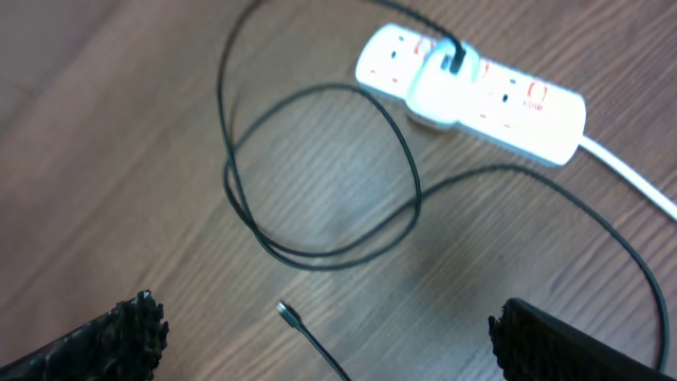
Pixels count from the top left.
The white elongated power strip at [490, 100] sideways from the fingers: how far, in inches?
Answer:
Right by 5.3 inches.
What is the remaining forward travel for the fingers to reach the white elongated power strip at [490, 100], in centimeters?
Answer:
Approx. 23.3 centimeters.
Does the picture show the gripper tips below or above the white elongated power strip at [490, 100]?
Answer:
Below.
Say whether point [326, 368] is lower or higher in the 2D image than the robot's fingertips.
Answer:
Lower.
